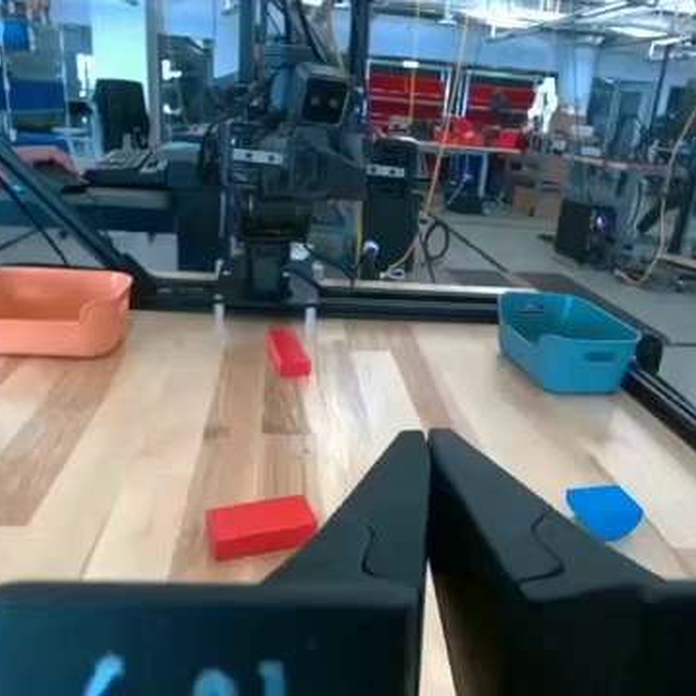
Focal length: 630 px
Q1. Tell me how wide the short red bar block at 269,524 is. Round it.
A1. about 3 cm

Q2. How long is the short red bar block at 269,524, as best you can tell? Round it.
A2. about 6 cm

